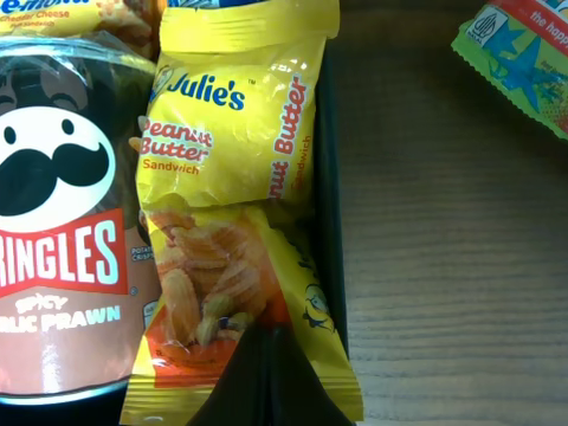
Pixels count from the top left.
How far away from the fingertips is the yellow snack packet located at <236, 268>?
22 mm
